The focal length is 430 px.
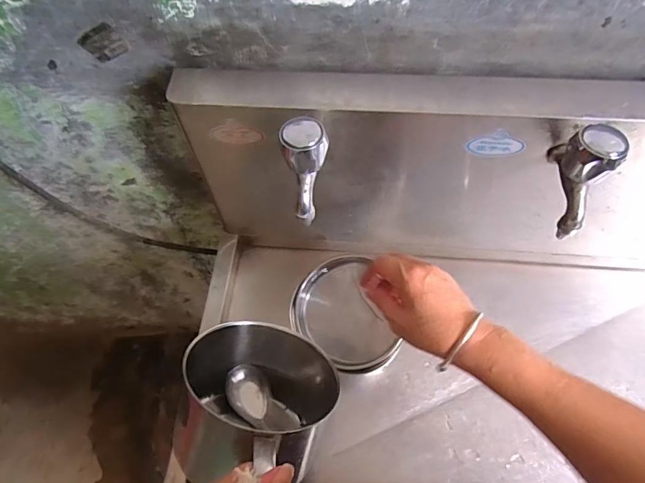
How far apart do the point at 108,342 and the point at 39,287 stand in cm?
35.2

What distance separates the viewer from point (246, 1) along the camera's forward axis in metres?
0.407

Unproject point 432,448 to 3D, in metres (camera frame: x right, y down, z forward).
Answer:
(0.134, 0.253, 0.529)

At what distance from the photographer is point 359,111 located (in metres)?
0.423

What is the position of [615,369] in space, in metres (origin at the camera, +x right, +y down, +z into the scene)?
(0.381, 0.167, 0.565)

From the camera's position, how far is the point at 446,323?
14.25 inches

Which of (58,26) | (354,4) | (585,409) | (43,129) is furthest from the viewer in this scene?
(43,129)

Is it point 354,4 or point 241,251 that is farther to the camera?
point 241,251

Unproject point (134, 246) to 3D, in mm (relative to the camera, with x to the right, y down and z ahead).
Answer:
(-368, 9, 851)

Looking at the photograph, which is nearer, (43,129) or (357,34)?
(357,34)

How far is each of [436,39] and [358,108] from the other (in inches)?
4.15

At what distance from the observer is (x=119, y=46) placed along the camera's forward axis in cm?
46.1

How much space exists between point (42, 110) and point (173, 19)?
0.800 feet

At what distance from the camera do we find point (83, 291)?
1.115 m

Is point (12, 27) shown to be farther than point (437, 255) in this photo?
No

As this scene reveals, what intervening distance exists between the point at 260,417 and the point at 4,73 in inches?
19.15

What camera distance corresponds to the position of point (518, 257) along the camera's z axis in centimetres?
62.3

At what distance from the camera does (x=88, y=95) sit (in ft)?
1.716

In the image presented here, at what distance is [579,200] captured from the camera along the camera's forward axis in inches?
15.90

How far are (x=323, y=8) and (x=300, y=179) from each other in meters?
0.161

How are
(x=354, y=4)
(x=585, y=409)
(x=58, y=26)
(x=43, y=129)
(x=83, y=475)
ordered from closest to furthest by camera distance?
1. (x=585, y=409)
2. (x=354, y=4)
3. (x=58, y=26)
4. (x=43, y=129)
5. (x=83, y=475)

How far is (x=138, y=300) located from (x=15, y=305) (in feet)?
1.343

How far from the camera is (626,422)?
30.0 cm
